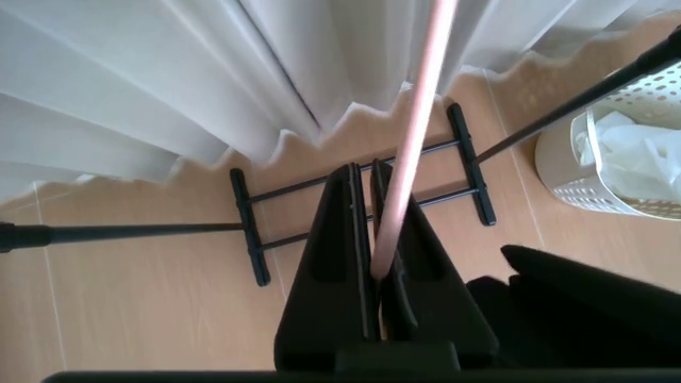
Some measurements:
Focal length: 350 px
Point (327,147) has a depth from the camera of 117.5 cm.
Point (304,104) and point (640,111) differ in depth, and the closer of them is point (304,104).
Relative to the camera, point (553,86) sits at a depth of 111.3 cm.
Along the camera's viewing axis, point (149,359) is 117.0 cm out.
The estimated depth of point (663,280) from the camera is 102.4 cm.
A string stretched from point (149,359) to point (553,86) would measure 162.1 cm.
